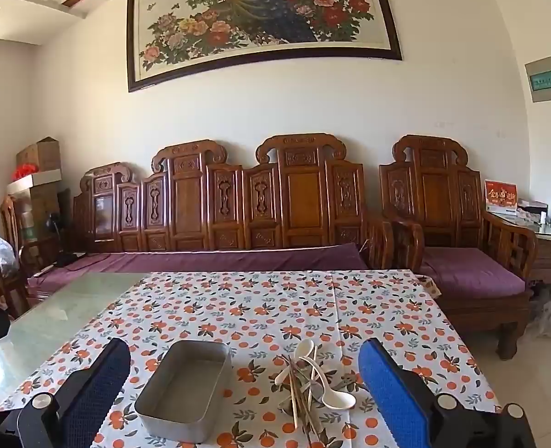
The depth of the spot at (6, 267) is 1.26 meters.
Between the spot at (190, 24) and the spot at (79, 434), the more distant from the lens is the spot at (190, 24).
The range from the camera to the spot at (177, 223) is 1.71 meters.
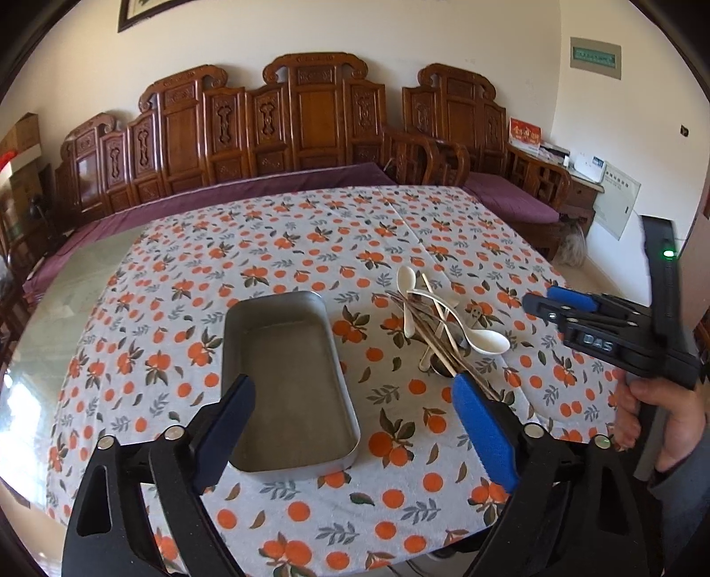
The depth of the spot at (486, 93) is 1.13 meters.
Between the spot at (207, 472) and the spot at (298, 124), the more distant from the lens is the spot at (298, 124).
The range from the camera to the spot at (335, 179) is 1.11 meters.
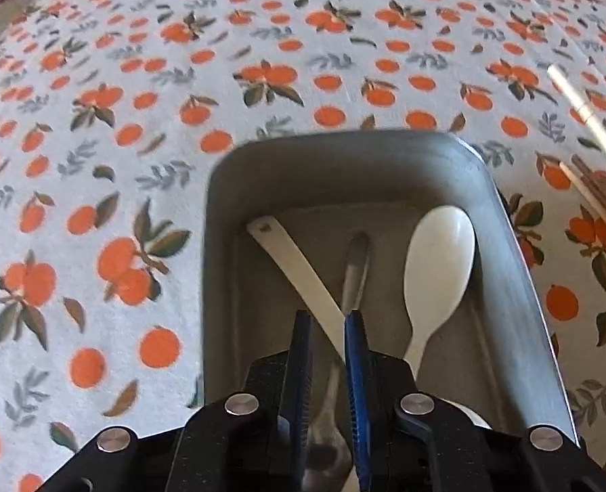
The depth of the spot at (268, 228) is 0.21 meters.
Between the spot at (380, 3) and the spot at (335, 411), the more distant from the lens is the spot at (380, 3).
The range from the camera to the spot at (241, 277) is 0.20 meters.
